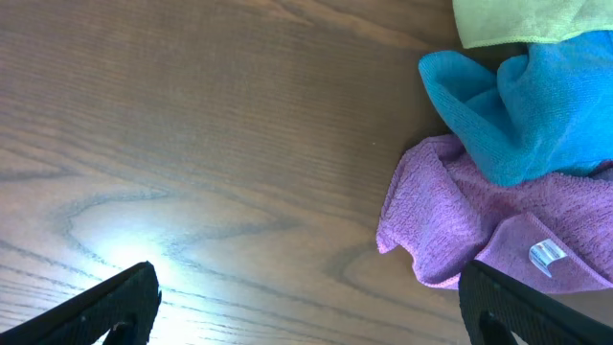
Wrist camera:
how much do we translate the arm in the plane at right angles to the fingers to target the cloth at column 529, row 115
Tell me briefly.
Roughly 17.0 cm right and 1.2 cm up.

How far would the fingers have to move in a straight line to touch the white tag at column 546, row 252? Tell me briefly.
28.8 cm from the fingertips.

Estimate the camera's range to the cloth at column 529, row 115. Tell me briefly.
Approximately 23.3 cm.

